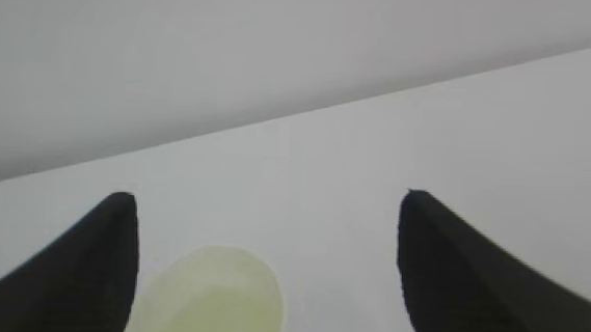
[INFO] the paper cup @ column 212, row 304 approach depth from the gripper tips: 9.5 cm
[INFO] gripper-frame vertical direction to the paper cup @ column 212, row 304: down
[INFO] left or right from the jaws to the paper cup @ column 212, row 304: left
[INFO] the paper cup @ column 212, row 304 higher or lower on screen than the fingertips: lower
